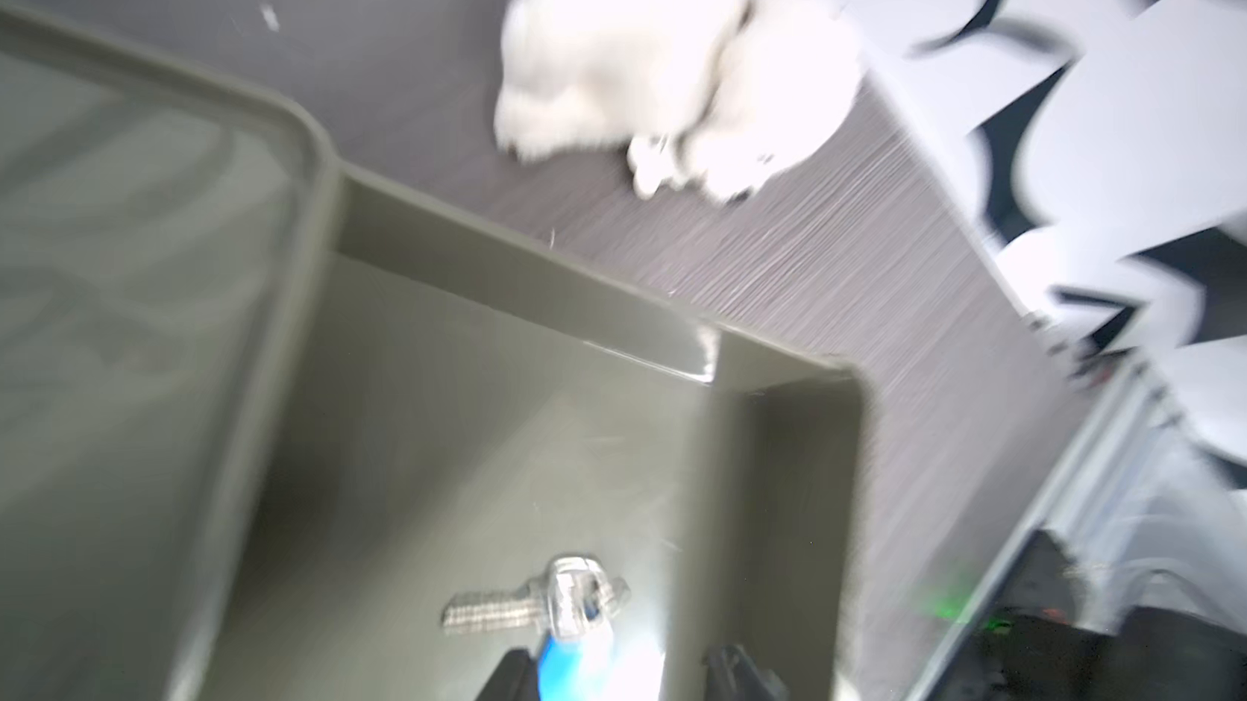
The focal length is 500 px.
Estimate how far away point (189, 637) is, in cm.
8.9
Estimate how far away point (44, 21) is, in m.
0.090
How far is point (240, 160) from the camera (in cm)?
10.0
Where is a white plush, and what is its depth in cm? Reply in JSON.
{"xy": [613, 33], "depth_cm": 26.1}
